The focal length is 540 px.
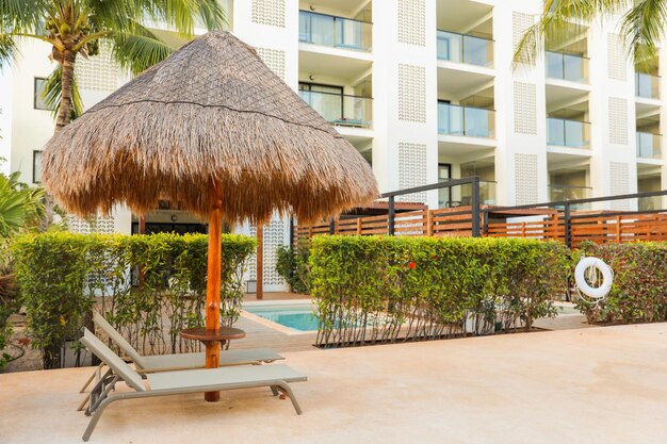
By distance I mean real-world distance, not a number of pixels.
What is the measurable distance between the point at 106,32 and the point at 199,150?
26.7 ft

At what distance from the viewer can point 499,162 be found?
66.1ft

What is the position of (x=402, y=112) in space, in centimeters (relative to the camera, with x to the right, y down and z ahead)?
(237, -378, 1869)

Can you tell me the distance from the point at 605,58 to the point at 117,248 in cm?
2240

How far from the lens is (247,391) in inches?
190

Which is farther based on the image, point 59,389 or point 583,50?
point 583,50

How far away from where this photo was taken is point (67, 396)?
4.62 m

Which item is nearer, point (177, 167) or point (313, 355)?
point (177, 167)

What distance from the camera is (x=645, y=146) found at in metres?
23.7

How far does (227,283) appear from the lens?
6.55m

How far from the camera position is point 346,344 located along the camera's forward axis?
733 centimetres

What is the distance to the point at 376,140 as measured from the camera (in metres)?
18.7

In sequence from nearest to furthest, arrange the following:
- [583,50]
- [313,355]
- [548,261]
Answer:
1. [313,355]
2. [548,261]
3. [583,50]

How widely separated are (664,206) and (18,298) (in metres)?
25.3

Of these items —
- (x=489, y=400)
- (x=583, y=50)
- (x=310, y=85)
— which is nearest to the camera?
(x=489, y=400)

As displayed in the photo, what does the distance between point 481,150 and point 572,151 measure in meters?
3.94

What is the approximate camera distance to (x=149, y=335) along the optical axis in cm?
624

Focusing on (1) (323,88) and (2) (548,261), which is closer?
(2) (548,261)

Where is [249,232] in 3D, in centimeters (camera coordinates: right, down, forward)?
(-254, 32, 1645)

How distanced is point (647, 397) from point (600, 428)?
113cm

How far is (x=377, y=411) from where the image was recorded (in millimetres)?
4230

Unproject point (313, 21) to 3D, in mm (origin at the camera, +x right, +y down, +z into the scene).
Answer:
(-666, -6767, 18328)

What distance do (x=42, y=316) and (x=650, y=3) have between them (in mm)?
12572
